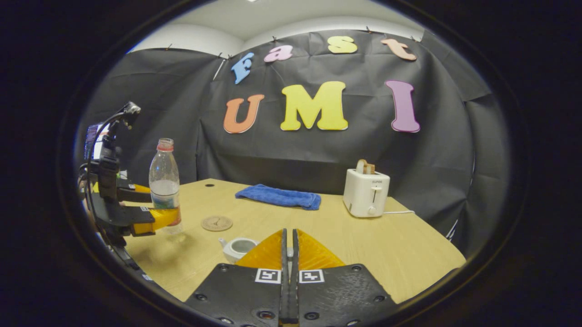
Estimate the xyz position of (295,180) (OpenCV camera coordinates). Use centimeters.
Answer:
(1.3, 7.3, 73.6)

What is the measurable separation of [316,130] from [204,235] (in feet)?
2.172

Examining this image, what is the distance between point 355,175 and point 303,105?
1.607ft

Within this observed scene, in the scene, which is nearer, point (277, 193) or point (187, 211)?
point (187, 211)

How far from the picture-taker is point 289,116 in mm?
736

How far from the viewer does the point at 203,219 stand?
35.9cm

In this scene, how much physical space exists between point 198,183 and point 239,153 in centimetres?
35.9

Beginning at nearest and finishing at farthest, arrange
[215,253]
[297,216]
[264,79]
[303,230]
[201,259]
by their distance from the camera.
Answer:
[201,259]
[215,253]
[303,230]
[297,216]
[264,79]

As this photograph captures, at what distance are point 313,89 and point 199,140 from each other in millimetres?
984

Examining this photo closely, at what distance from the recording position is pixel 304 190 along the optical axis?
72.7 centimetres

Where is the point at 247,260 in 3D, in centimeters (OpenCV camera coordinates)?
(-3.2, 7.4, 7.8)

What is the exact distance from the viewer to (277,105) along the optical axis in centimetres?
76.7

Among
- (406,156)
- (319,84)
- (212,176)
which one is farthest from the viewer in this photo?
(212,176)

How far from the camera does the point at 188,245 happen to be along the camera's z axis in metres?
0.212

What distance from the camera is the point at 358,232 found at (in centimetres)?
32.9

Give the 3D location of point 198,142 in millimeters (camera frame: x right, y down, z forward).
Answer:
(-804, -242, 1028)

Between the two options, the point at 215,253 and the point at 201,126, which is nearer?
the point at 215,253

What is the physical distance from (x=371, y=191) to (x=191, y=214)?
589 mm

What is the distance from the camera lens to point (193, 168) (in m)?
1.027

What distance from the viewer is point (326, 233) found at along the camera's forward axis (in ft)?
1.115

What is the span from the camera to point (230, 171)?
3.006 ft

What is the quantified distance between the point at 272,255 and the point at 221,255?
0.219 meters

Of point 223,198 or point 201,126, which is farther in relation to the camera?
point 201,126
